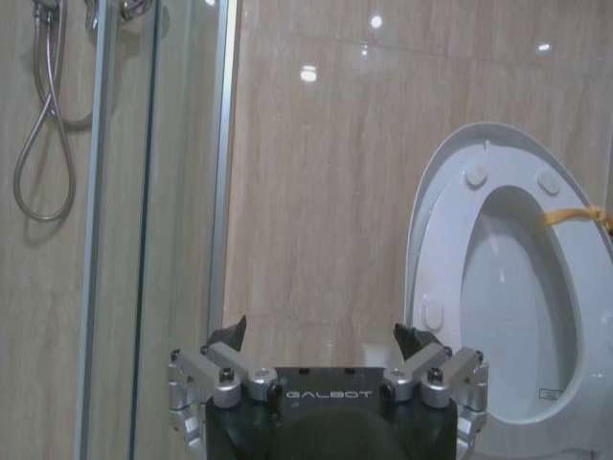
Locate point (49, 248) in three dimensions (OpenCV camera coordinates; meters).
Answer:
(-0.645, 0.030, 0.786)

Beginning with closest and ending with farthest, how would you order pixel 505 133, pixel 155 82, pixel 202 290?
pixel 155 82
pixel 505 133
pixel 202 290

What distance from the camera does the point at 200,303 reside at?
744mm

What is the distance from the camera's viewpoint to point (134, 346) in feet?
1.38

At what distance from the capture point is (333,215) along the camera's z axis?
858 mm

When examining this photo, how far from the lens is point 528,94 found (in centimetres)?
84.7

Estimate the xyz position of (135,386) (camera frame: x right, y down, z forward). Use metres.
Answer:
(-0.228, 0.154, 0.417)

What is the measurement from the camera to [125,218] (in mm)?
418

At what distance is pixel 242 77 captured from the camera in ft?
2.77

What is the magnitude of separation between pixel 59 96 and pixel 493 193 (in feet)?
3.33

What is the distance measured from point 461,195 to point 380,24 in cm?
48.8

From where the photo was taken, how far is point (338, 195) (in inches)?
33.84

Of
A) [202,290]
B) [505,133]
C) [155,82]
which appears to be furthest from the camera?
[202,290]

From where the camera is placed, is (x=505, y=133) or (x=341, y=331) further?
(x=341, y=331)

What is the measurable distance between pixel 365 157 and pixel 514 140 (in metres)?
0.35

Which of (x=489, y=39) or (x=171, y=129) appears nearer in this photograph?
(x=171, y=129)

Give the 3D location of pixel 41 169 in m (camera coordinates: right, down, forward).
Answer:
(-0.663, -0.121, 0.787)

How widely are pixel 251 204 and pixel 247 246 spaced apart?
8.5 cm

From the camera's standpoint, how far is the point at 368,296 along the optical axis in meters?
0.86

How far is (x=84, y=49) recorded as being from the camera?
2.597ft

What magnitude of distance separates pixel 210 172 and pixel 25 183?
1.523 feet

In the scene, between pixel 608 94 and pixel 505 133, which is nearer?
pixel 505 133

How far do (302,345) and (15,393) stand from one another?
28.02 inches
